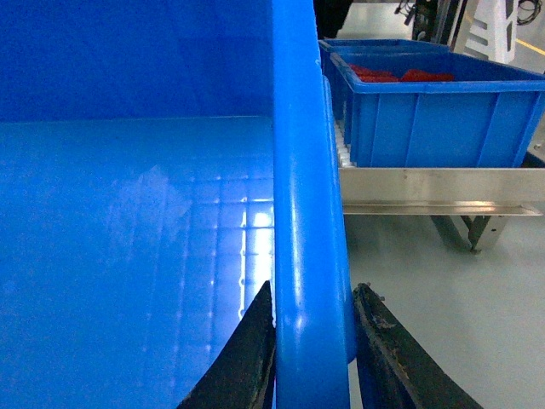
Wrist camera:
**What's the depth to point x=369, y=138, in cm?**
65.8 cm

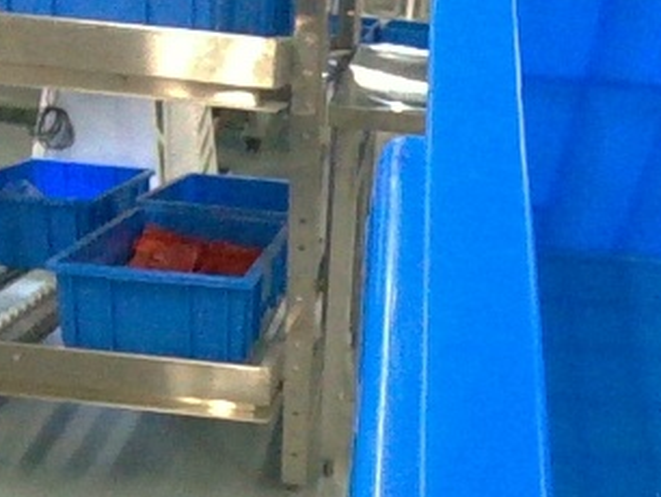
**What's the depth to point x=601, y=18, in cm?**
23.9 cm

